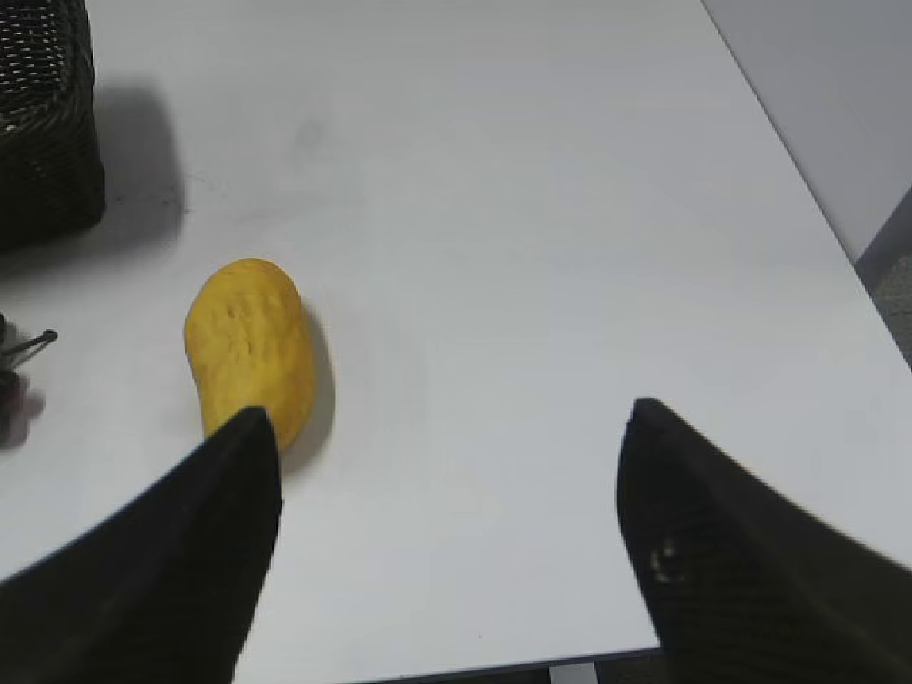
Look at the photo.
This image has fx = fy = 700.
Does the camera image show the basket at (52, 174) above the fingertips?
Yes.
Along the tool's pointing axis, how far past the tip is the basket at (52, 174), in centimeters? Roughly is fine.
31 cm.
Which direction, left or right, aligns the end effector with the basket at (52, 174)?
Left!
